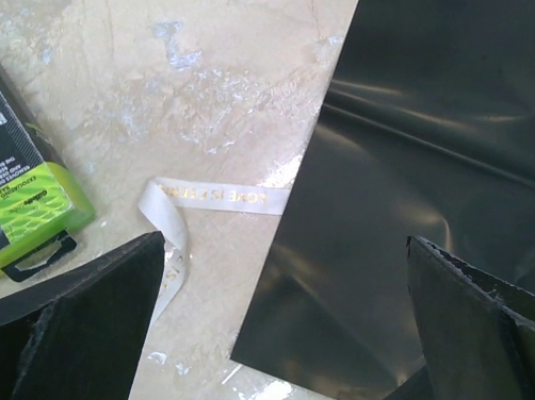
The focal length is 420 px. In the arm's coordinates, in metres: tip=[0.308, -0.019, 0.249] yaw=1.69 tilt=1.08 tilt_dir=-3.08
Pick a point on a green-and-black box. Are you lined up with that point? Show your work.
Green-and-black box: pixel (23, 203)
Spot straight below the gripper: (266, 263)
Error right in the image ≈ -0.184 m
Error up in the image ≈ 0.041 m
Image right, in the arm's axes = (cos(yaw), sin(yaw)) = (cos(1.69), sin(1.69)) = (-0.119, 0.993)
Image up, in the arm's axes = (-sin(yaw), cos(yaw)) = (-0.993, -0.119)
Move = error right × image right + error up × image up = -0.184 × (-0.119, 0.993) + 0.041 × (-0.993, -0.119) = (-0.019, -0.188) m
New position = tip + move = (0.308, -0.019) + (-0.019, -0.188) = (0.289, -0.207) m
Length of the move = √((-0.019)² + (-0.188)²) = 0.189 m
Lined up (within 0.02 m)? 0.189 ≥ 0.02, so no
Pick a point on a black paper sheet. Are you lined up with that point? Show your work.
Black paper sheet: pixel (477, 130)
Spot straight below the gripper: (266, 263)
Error right in the image ≈ 0.218 m
Error up in the image ≈ 0.137 m
Image right, in the arm's axes = (cos(yaw), sin(yaw)) = (cos(1.69), sin(1.69)) = (-0.119, 0.993)
Image up, in the arm's axes = (-sin(yaw), cos(yaw)) = (-0.993, -0.119)
Move = error right × image right + error up × image up = 0.218 × (-0.119, 0.993) + 0.137 × (-0.993, -0.119) = (-0.162, 0.200) m
New position = tip + move = (0.308, -0.019) + (-0.162, 0.200) = (0.146, 0.181) m
Length of the move = √((-0.162)² + 0.200²) = 0.257 m
Lined up (within 0.02 m)? 0.257 ≥ 0.02, so no
